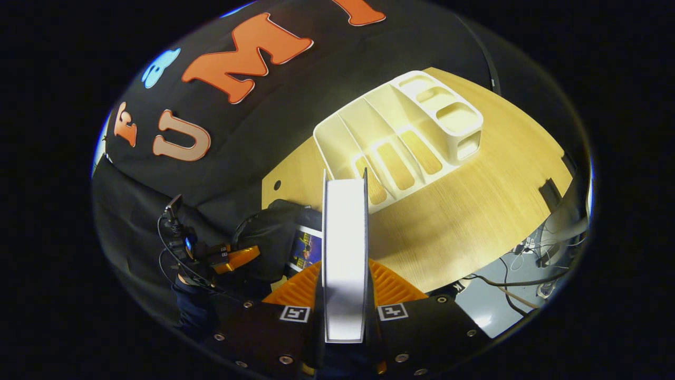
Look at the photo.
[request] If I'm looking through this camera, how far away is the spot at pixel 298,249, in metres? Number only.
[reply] 0.479
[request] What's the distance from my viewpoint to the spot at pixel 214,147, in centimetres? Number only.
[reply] 55.4
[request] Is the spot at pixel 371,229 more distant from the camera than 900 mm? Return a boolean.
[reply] False
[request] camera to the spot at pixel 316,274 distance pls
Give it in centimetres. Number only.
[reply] 12.0
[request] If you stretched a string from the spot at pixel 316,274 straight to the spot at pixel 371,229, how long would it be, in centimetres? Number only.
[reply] 31.2
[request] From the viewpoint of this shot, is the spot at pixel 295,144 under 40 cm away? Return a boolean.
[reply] False
